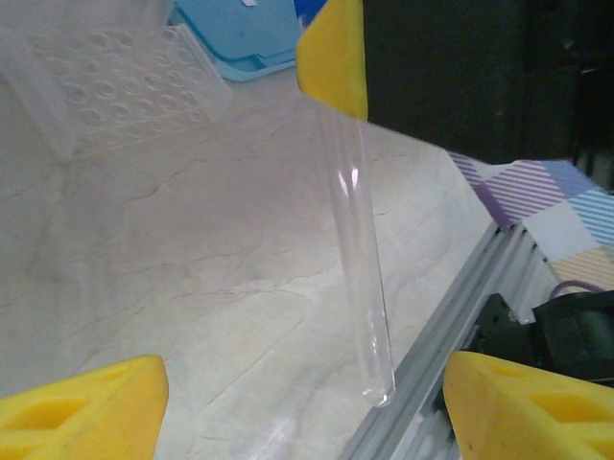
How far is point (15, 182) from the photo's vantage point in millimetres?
222

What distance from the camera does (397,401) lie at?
1.053ft

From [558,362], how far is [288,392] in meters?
0.233

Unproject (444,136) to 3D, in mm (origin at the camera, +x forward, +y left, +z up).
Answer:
(88, -33, 22)

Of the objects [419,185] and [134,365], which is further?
[419,185]

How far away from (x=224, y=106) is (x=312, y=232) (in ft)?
0.431

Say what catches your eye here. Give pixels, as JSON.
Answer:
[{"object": "clear tube", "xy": [357, 259]}]

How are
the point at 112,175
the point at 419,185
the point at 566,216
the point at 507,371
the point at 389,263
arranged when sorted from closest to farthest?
the point at 507,371 → the point at 112,175 → the point at 389,263 → the point at 419,185 → the point at 566,216

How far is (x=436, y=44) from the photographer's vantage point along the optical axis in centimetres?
8.2

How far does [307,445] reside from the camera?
0.260m

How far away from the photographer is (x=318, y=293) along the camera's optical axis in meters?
0.320

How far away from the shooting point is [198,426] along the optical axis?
225 millimetres

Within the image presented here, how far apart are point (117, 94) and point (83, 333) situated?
155 millimetres

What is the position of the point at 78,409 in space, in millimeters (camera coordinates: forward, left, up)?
(68, 40, -32)

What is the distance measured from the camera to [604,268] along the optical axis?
58.4cm

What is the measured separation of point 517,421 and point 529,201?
2.130 feet

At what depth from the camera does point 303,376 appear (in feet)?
0.919

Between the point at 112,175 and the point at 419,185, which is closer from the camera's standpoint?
the point at 112,175
